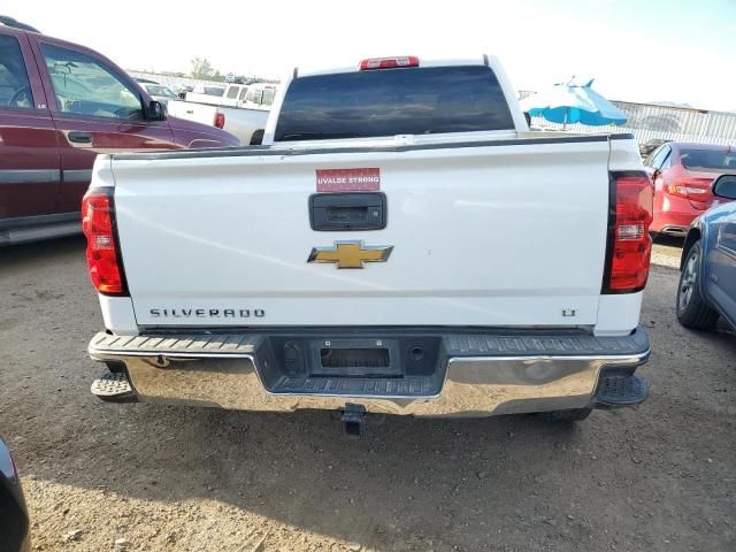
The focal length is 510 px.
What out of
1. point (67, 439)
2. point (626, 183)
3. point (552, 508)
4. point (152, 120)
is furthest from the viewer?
point (152, 120)

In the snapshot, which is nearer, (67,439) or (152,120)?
(67,439)

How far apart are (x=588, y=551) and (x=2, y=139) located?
553 cm

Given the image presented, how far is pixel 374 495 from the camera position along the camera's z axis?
2424 mm

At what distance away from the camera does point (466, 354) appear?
2.01 metres

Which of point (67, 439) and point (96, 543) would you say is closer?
point (96, 543)

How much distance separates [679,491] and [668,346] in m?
1.88

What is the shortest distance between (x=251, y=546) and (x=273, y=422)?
0.88 meters

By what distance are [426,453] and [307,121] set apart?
2.53 m

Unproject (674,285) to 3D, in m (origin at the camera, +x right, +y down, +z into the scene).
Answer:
(3.37, 0.11, 5.65)

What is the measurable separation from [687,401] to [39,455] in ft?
12.3

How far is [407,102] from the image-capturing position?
147 inches

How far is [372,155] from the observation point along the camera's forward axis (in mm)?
2039

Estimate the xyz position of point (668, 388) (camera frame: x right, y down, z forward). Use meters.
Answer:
(1.99, 0.74, 3.39)

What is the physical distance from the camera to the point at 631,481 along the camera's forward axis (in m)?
2.50

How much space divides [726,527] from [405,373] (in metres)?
1.55

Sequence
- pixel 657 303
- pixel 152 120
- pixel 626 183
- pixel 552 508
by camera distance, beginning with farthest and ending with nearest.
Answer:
pixel 152 120 → pixel 657 303 → pixel 552 508 → pixel 626 183

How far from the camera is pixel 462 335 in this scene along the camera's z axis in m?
2.16

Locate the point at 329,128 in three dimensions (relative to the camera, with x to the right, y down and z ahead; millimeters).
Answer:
(-288, -1105, 3846)

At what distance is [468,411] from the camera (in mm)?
2113

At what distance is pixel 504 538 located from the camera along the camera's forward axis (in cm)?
217

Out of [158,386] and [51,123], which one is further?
[51,123]

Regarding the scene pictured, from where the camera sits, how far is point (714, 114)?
67.1ft
